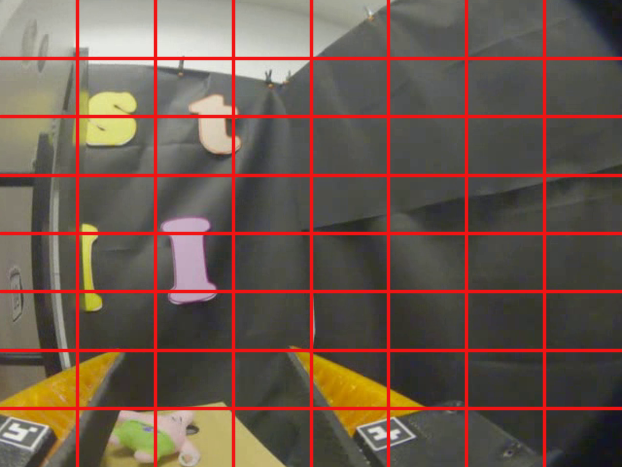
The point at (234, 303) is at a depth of 108 centimeters.
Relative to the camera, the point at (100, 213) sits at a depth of 84 centimeters.
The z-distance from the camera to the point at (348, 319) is 105 centimeters.
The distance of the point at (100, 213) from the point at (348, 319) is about 92 centimeters.
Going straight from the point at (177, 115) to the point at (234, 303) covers 82 centimeters.
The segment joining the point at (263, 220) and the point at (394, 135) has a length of 59 centimeters.
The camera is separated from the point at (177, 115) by 102 centimeters.
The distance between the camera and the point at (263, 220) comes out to 117 centimeters.
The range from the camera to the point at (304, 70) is 115 centimeters.
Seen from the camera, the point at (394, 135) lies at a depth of 86 centimeters.
